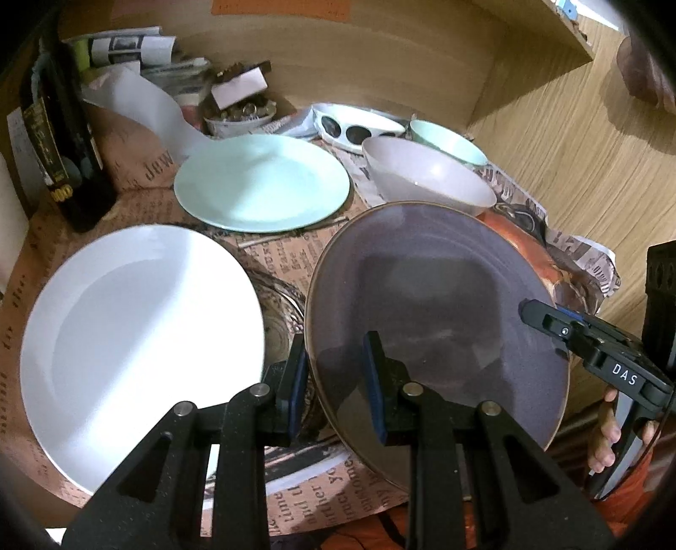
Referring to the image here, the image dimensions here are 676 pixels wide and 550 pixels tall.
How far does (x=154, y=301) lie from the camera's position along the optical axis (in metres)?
0.148

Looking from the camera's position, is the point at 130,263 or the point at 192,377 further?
the point at 130,263

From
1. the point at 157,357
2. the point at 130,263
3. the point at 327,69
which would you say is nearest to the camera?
the point at 157,357

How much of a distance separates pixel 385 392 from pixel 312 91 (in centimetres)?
43.7

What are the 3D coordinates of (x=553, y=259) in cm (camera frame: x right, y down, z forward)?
(32.8, -2.2, 29.4)

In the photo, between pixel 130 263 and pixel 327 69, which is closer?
pixel 130 263

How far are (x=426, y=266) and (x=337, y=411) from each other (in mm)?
120

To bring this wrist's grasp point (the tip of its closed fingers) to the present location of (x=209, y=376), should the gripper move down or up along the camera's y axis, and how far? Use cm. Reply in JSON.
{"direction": "down", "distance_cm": 2.5}

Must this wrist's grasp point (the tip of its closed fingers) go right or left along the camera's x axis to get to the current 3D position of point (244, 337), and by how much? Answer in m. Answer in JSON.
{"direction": "left", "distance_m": 0.053}

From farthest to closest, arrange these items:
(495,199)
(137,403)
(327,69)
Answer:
(327,69)
(495,199)
(137,403)

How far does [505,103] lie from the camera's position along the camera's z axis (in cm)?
33.8

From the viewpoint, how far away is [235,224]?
0.200m

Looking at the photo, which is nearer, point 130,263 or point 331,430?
point 331,430

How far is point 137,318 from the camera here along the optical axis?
0.136 metres

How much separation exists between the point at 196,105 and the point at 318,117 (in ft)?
0.541

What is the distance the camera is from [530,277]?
6.69 inches

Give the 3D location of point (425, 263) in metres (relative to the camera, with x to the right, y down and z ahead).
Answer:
(0.062, -0.007, 0.178)

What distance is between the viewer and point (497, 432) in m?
0.053

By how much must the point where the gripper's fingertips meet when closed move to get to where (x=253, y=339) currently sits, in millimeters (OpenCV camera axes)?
(-46, 2, 5)

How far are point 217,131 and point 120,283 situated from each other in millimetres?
233

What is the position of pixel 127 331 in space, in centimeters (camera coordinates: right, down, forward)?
(-14.0, 3.9, 12.8)

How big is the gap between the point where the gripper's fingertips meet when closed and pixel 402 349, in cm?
4.5

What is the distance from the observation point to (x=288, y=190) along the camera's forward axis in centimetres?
25.4

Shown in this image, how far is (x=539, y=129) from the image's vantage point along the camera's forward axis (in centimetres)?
29.1

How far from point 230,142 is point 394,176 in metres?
0.211

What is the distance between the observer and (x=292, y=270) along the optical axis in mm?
193

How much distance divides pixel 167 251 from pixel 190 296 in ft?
0.143
